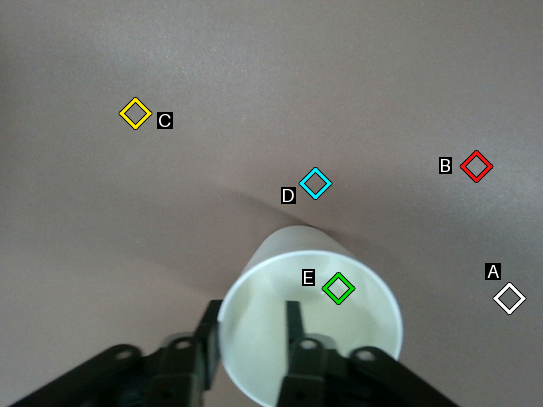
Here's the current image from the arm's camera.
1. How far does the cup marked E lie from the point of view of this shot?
I'd estimate 0.203 m.
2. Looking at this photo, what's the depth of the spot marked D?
The camera is 0.207 m from the spot marked D.
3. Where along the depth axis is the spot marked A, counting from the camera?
It's about 0.212 m away.
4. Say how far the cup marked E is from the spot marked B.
It's about 0.111 m.
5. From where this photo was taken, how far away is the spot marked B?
0.196 m or so.
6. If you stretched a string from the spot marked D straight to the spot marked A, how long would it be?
The distance is about 0.147 m.
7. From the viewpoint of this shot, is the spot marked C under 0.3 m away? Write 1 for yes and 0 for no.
1
